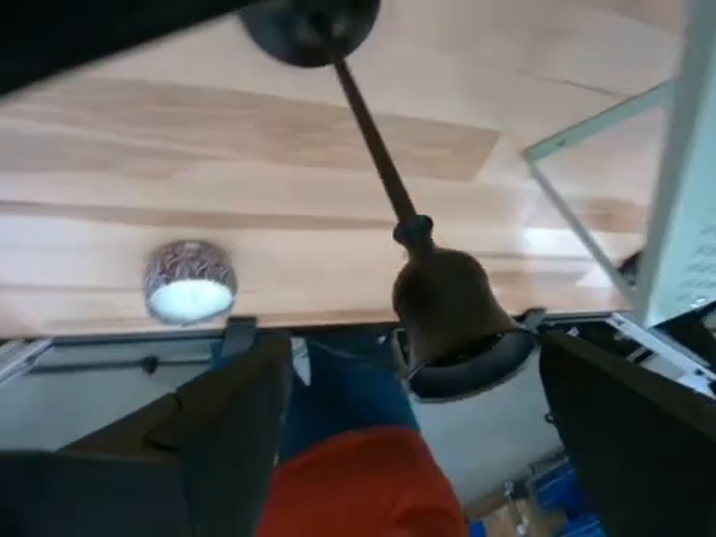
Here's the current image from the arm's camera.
Along the viewing direction, how far away is point (269,319)? Use cm. Return JSON.
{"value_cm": 45.3}
Distance of point (322,284) relative to point (169,187)? Use cm. Return JSON.
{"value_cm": 16.5}
does point (695,72) exceed 6 cm in distance from the camera
Return JSON.
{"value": true}
Let me know the depth of point (509,145). Use cm. Return JSON.
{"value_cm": 35.7}
For this photo, is point (85,163) or point (322,284) closer to the camera? Return JSON.
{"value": "point (85,163)"}
camera to point (169,187) distance pls
Use cm. Return JSON.
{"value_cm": 30.6}
Tell me how far into the scene point (169,205) sits, measured from the camera. Use cm. Return JSON.
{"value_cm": 31.7}
What's the spatial distance between point (85,163) and point (169,205)? Use cm. Return JSON.
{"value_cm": 5.4}
